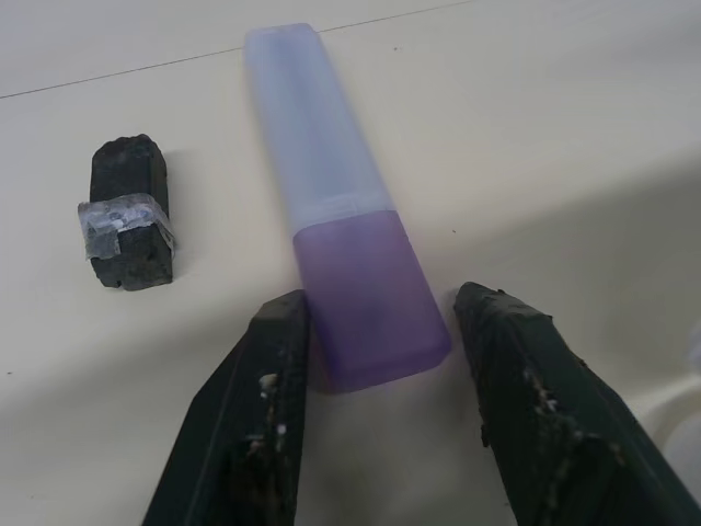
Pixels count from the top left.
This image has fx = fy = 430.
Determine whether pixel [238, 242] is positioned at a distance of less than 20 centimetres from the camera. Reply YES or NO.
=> YES
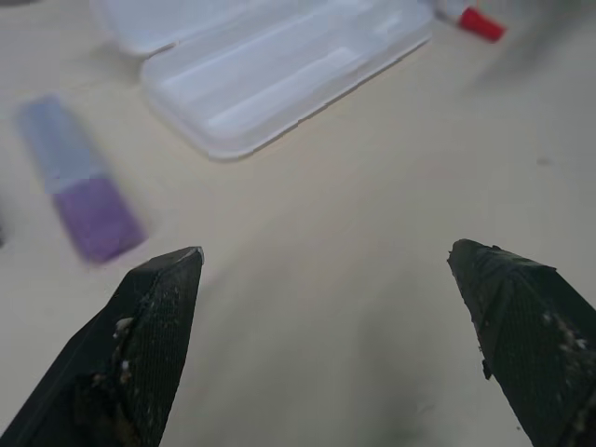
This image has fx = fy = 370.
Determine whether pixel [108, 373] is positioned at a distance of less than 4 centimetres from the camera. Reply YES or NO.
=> NO
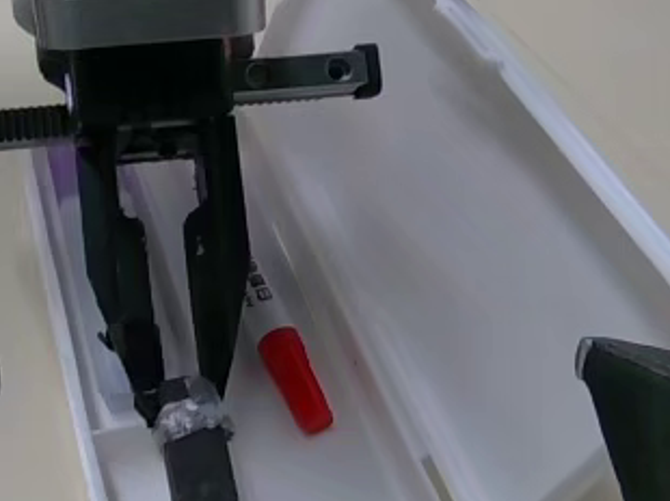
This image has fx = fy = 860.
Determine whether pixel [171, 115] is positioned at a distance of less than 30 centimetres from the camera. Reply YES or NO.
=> YES
